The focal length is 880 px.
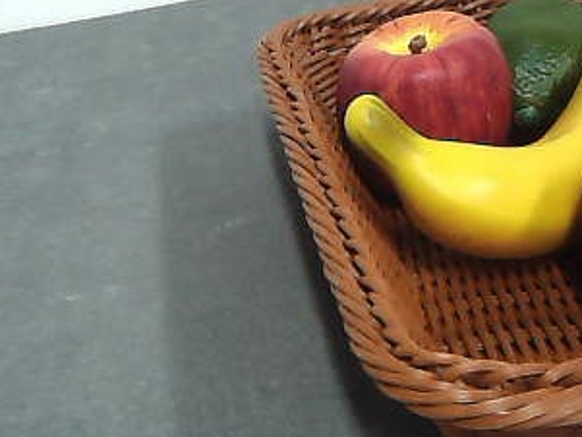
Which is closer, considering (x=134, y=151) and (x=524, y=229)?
(x=524, y=229)

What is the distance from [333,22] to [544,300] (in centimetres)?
18.9

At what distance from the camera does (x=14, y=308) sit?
14.21 inches

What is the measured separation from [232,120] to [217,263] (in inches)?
5.71

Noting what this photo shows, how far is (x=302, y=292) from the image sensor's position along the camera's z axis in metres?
0.35

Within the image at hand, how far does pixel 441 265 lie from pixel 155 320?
0.11 m

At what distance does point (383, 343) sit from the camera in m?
0.23

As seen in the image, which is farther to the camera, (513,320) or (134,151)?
(134,151)

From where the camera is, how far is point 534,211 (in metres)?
0.31

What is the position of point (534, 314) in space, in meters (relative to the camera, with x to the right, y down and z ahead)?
(0.082, 0.033, 0.309)

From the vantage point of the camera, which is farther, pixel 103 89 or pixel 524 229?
pixel 103 89

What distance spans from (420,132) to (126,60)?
0.32 m

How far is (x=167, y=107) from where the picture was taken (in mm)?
528

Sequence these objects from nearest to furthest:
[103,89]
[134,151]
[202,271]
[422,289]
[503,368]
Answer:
[503,368], [422,289], [202,271], [134,151], [103,89]

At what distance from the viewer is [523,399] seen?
208 mm

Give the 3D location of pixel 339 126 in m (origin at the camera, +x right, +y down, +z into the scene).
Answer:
(0.020, -0.039, 0.386)

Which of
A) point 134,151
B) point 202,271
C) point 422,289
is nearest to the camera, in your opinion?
point 422,289

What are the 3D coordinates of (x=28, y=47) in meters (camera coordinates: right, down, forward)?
(-0.202, -0.132, 0.665)

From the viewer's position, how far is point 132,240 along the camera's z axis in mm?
399

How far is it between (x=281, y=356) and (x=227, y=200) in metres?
0.12

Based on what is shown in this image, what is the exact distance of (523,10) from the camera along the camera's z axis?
40.7 cm

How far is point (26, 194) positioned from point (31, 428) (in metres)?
0.18

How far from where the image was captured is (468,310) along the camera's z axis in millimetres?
315
